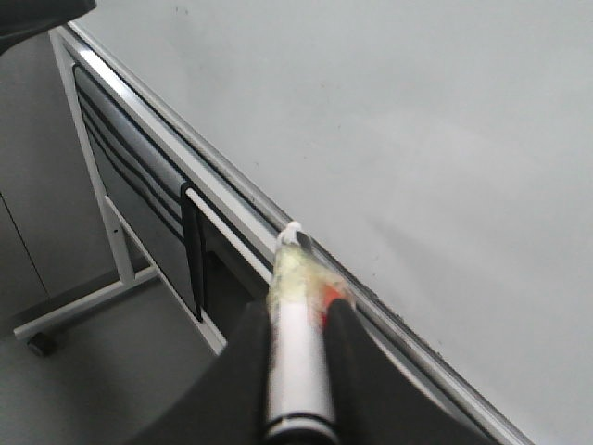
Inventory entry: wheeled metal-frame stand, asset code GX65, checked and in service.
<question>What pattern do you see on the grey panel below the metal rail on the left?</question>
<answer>Dark parallel stripes</answer>
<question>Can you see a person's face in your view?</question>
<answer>No, there is no face in view.</answer>
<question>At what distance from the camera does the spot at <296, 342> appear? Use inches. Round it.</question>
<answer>4 inches</answer>
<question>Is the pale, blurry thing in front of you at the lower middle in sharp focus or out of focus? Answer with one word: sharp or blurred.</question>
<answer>Blurred</answer>
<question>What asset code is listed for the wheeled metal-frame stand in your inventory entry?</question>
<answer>Asset code GX65</answer>
